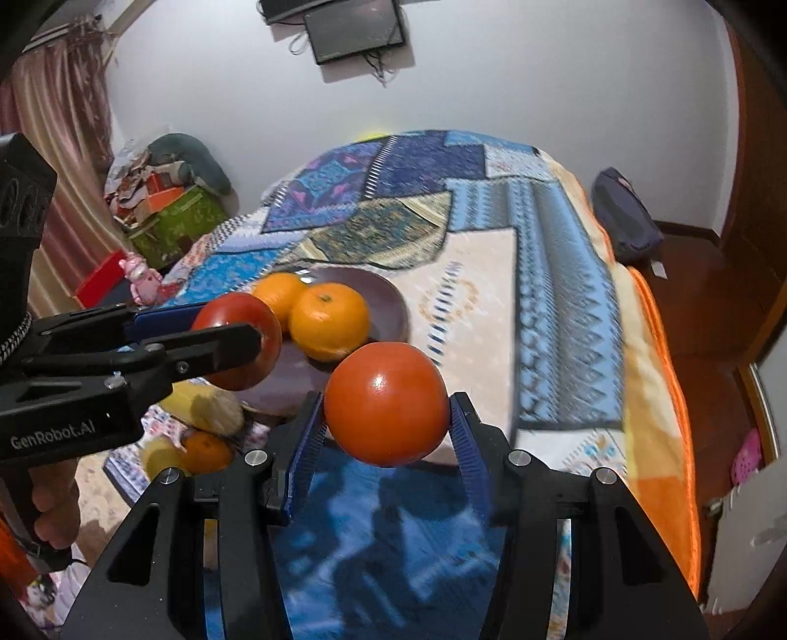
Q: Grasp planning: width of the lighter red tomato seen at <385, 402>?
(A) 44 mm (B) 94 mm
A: A
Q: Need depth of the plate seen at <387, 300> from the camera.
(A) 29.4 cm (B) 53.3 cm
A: A
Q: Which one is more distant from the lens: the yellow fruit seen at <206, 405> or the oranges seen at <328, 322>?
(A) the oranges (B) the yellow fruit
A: A
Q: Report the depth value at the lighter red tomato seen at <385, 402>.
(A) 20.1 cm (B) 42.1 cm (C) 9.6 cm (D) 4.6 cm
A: C
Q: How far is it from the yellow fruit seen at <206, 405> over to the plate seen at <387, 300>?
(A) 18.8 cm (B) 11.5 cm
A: A
